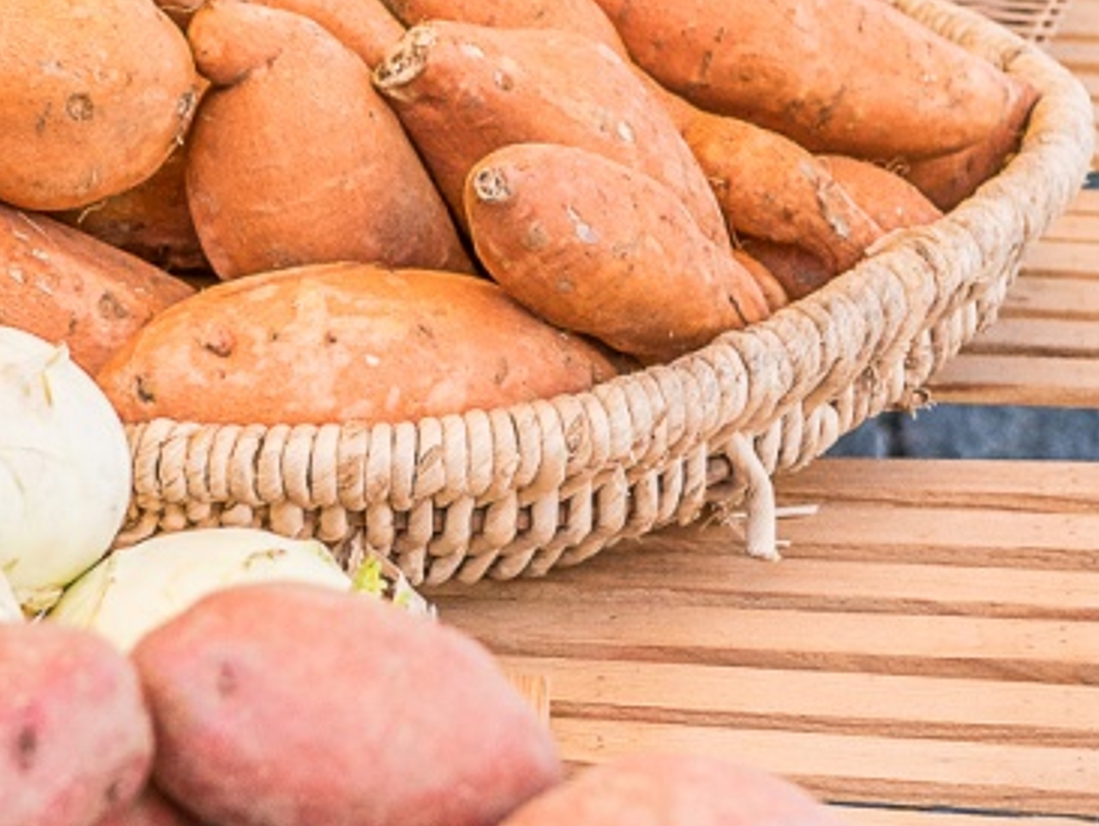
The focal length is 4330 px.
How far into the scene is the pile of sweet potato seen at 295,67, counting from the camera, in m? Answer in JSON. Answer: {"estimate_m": 1.375}
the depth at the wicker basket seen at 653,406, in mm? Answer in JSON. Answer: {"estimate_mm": 1326}
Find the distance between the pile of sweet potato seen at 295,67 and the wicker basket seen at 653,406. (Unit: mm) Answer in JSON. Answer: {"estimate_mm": 158}
